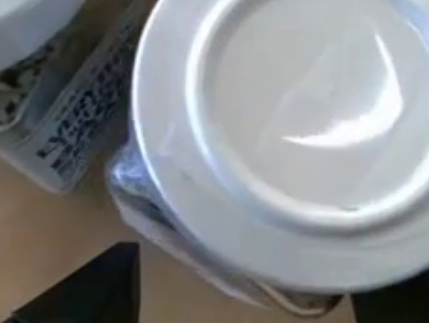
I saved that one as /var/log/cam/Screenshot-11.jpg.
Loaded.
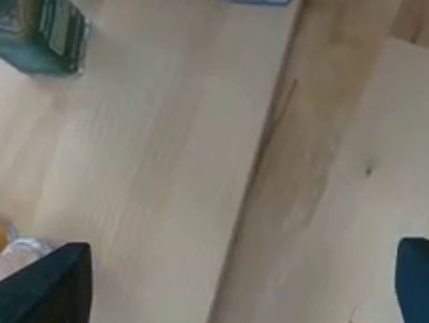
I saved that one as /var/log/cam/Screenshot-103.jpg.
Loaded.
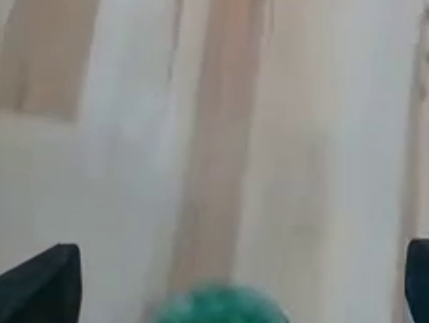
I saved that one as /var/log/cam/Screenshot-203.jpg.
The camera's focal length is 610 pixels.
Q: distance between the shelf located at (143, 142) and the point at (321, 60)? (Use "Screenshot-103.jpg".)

The actual distance between the shelf located at (143, 142) and the point at (321, 60) is close to 13.3 cm.

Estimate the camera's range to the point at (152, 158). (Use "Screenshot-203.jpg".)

From the lens, the point at (152, 158) is about 29.5 cm away.

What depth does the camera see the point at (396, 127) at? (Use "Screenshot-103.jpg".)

From the lens, the point at (396, 127) is about 39.3 cm away.

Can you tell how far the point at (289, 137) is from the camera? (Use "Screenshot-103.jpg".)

The camera depth at the point at (289, 137) is 40.4 cm.

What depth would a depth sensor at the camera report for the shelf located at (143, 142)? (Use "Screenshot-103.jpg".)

The shelf located at (143, 142) is at a depth of 37.5 cm.

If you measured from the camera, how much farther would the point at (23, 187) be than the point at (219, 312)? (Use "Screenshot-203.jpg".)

Seen from the camera, the point at (23, 187) lies further off than the point at (219, 312) by about 11.2 cm.

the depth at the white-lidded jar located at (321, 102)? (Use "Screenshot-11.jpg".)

The range from the camera to the white-lidded jar located at (321, 102) is 6.7 cm.

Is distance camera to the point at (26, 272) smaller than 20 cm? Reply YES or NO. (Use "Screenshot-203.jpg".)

YES

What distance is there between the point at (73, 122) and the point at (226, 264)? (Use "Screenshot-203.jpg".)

A straight line from the point at (73, 122) to the point at (226, 264) would be 10.0 cm long.

